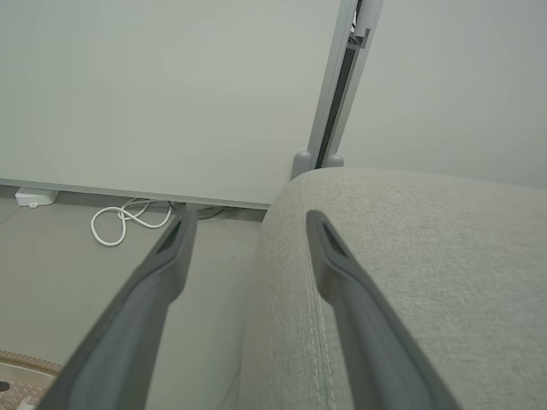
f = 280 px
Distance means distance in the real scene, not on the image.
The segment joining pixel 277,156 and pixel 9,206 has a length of 74.1 cm.
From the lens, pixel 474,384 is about 14.7 cm away.
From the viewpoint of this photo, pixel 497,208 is 29.6 cm away.
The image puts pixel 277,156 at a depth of 66.5 cm.
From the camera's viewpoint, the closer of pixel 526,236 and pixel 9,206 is pixel 526,236.
